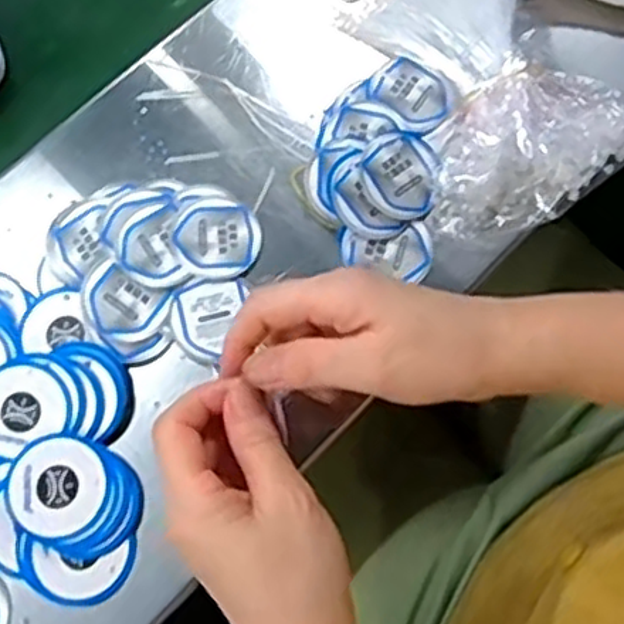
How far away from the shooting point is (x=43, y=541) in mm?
415

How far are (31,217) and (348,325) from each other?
8.22 inches

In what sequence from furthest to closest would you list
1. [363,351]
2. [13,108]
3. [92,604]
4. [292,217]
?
[13,108] > [292,217] > [92,604] > [363,351]

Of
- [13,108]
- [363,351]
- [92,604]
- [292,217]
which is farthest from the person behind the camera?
[13,108]

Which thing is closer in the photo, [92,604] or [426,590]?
[92,604]

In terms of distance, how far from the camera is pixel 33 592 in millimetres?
415

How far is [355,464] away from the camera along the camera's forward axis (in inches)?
21.61

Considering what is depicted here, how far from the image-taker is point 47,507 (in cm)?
41.4

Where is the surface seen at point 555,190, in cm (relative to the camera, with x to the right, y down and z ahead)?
(13.4, -6.7, 46.0)

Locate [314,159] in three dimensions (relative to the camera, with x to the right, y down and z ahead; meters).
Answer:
(0.001, -0.086, 0.465)

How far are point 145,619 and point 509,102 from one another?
1.059 feet

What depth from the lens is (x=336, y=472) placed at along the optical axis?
1.795 feet

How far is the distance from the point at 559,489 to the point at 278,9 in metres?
0.329

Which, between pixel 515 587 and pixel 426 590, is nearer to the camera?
pixel 515 587

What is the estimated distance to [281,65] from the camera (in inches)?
19.64

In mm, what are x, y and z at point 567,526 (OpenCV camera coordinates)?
(138, 114, 478)

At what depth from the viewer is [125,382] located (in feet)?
1.453

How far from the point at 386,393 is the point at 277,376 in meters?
0.047

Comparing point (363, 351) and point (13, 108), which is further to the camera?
point (13, 108)

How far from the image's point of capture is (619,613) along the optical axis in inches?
13.57

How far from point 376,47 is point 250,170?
0.110 meters

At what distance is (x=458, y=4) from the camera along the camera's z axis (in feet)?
1.559

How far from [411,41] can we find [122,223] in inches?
7.79
